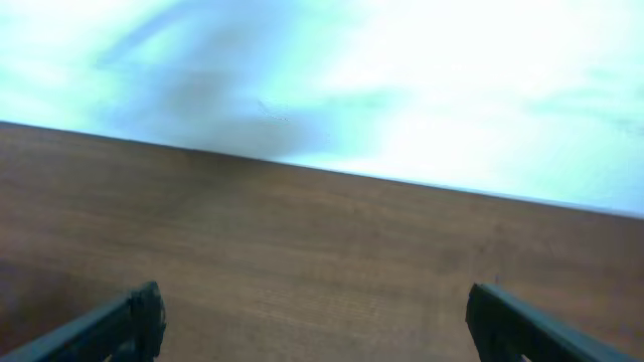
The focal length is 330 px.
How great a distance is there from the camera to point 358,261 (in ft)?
0.962

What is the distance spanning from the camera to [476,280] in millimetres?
281

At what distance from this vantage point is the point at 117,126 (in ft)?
1.126

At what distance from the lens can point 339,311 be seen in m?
0.278

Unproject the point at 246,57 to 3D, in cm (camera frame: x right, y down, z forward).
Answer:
(-4.8, -8.1, 21.5)

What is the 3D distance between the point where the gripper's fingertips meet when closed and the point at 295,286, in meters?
0.203

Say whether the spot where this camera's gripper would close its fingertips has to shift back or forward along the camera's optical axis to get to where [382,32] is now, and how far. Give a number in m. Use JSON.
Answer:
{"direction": "forward", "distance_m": 0.079}

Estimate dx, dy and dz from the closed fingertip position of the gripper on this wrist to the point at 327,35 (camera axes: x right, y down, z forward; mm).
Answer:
(5, -116, 89)

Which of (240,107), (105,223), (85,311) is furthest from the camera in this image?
(105,223)

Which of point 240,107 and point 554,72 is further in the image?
point 240,107

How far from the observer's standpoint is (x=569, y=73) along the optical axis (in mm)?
173

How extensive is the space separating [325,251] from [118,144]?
10.34 inches

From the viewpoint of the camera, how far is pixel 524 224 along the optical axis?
297 millimetres

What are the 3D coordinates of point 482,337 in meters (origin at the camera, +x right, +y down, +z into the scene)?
(0.044, 0.043, 0.088)

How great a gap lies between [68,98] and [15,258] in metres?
0.165

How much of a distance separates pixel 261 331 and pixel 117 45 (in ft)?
0.810

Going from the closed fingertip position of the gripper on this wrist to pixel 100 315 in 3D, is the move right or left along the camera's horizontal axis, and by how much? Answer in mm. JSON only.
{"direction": "left", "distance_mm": 47}

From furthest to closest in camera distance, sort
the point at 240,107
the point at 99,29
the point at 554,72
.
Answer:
the point at 240,107 → the point at 99,29 → the point at 554,72

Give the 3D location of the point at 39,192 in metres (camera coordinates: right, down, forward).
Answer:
(-0.296, 0.014, 0.342)

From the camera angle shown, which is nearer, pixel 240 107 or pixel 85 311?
pixel 240 107

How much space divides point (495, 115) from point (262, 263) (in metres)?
0.223

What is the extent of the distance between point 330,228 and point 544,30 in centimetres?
21.6

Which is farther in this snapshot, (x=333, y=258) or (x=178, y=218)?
(x=178, y=218)

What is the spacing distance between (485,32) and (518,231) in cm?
20.6

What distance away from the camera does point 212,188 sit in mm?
333

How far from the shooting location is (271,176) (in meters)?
0.335

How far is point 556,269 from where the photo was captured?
0.917 ft
